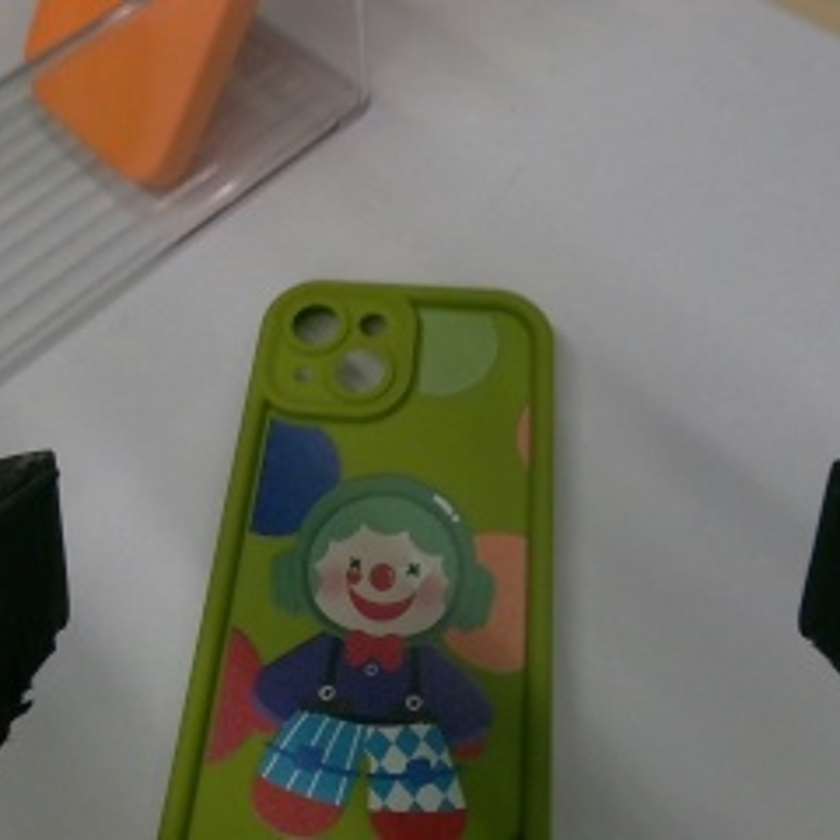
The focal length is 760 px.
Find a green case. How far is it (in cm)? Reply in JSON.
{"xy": [369, 712], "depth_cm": 15.6}
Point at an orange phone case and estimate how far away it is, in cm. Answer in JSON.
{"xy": [131, 89], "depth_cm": 23.4}
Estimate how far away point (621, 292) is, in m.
0.208
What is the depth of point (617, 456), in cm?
18.8
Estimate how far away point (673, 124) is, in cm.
23.4
